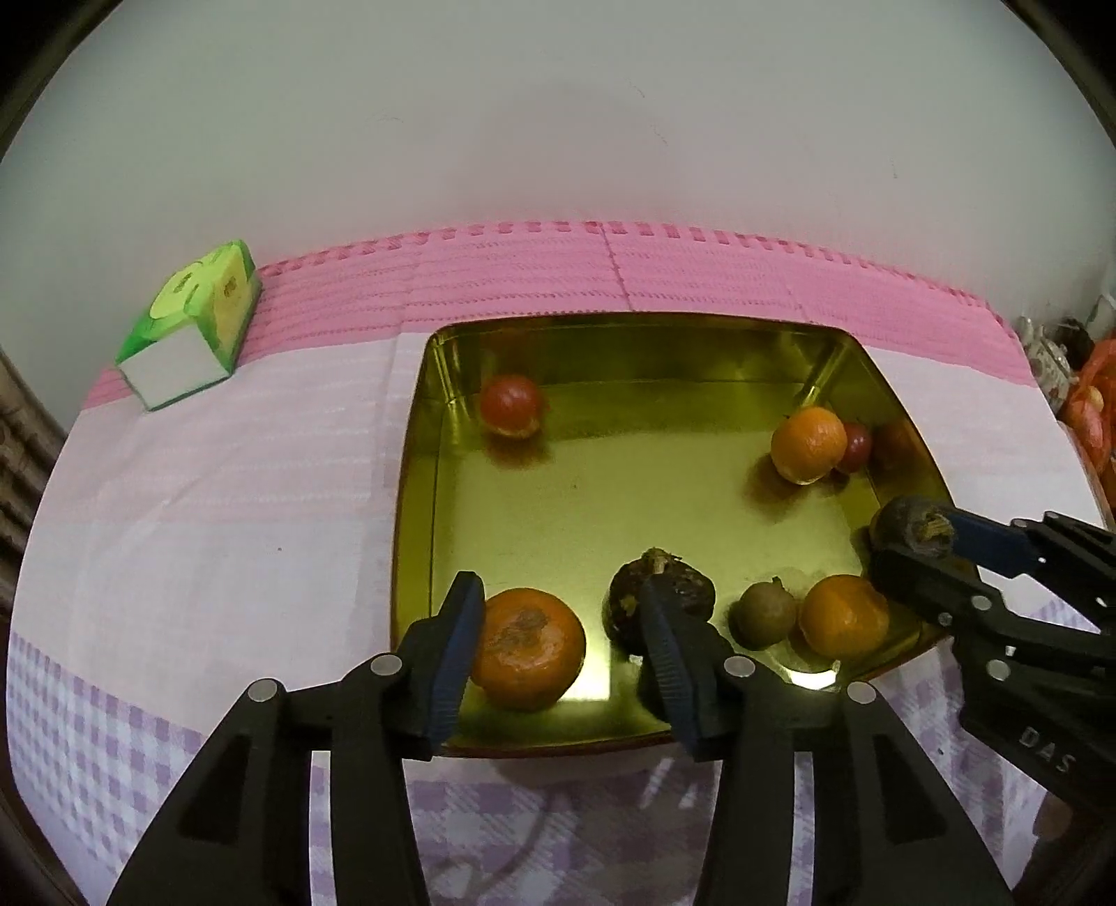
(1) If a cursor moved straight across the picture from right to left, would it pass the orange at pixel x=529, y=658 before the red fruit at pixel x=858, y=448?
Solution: No.
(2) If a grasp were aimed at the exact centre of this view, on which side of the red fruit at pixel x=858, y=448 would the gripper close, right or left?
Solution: Left.
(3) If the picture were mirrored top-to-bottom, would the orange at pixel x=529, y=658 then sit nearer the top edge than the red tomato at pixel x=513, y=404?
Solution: Yes.
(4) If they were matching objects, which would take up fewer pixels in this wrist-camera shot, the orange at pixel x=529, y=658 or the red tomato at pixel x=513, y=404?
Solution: The red tomato.
